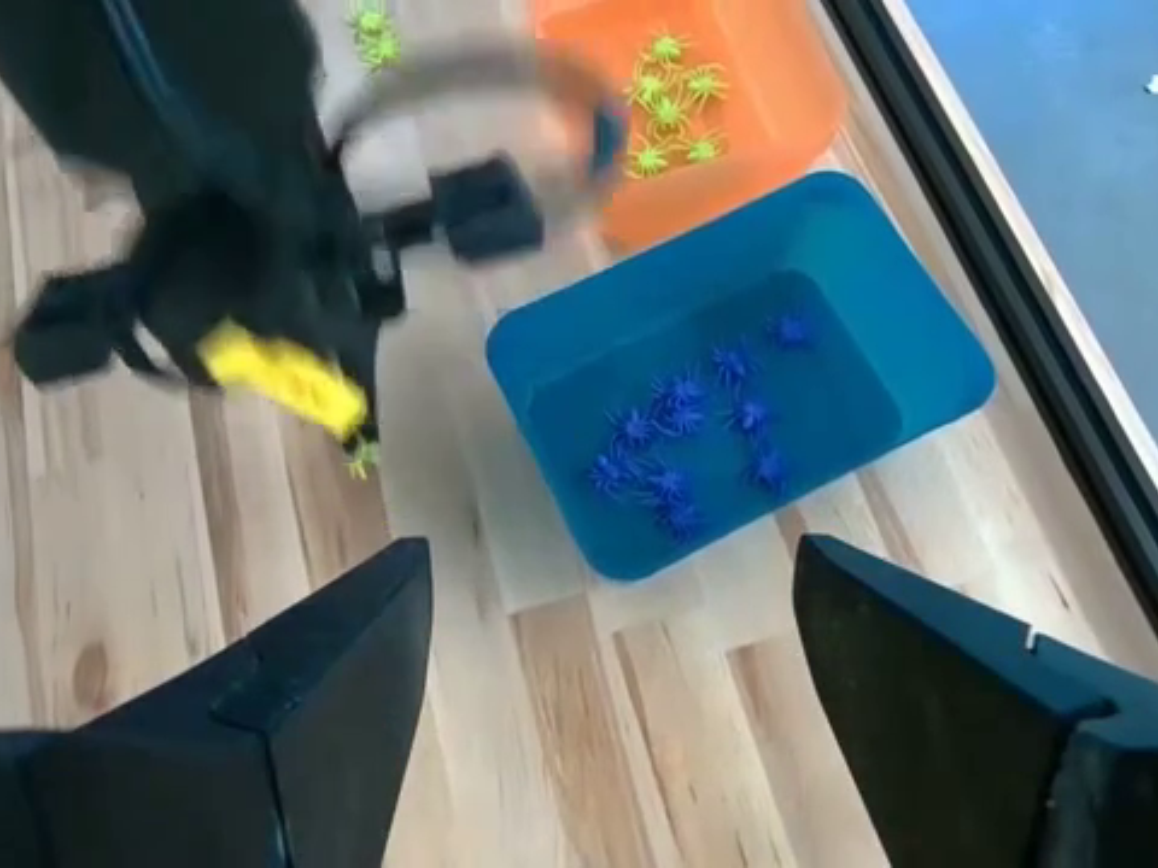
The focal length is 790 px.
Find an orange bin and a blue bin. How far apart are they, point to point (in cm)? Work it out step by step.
Orange bin: at (768, 75), depth ≈ 43.9 cm
Blue bin: at (802, 256), depth ≈ 39.8 cm
Difference in the image plane ≈ 11.2 cm
Depth difference = 43.9 - 39.8 = 4.1 cm
Distance = sqrt(difference in the image plane^2 + depth difference^2) = sqrt(11.2^2 + 4.1^2) = 11.9 cm
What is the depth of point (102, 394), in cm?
41.2
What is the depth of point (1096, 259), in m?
1.33
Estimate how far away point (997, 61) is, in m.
1.46
